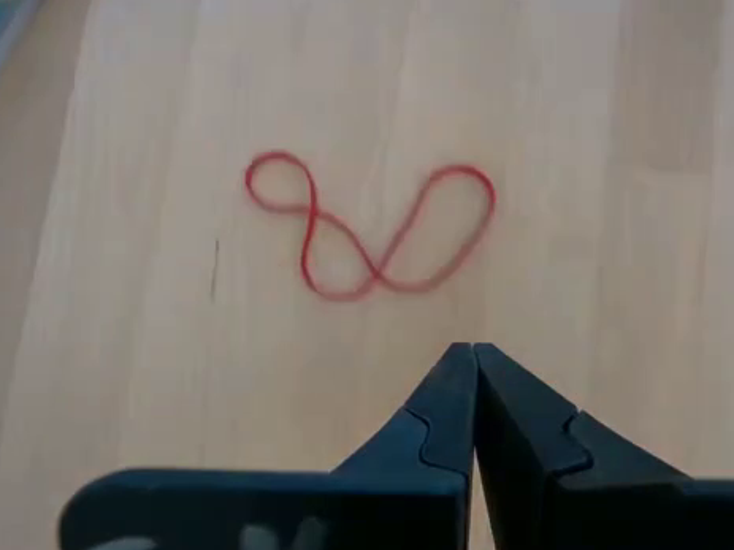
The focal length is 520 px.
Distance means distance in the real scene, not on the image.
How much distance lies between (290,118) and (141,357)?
4.62 inches

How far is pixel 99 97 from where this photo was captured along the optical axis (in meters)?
0.229

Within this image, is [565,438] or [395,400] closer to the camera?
[565,438]

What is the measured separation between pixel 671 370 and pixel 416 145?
0.144 meters

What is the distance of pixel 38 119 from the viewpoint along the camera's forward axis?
0.752 feet

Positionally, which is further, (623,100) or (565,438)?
(623,100)

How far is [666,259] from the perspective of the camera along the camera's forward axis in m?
0.210

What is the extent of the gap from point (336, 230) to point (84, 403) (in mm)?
124

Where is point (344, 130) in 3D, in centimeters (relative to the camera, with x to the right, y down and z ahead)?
(-0.9, -6.2, 22.3)

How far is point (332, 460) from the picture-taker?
20.8cm

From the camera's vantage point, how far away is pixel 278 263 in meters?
0.218

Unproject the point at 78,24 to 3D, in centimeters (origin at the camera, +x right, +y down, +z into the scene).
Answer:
(-12.5, -10.9, 23.3)

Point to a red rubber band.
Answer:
(374,273)

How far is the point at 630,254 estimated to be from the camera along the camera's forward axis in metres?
0.211

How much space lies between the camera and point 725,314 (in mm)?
206

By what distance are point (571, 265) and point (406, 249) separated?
0.070m

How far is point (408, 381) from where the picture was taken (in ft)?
0.690
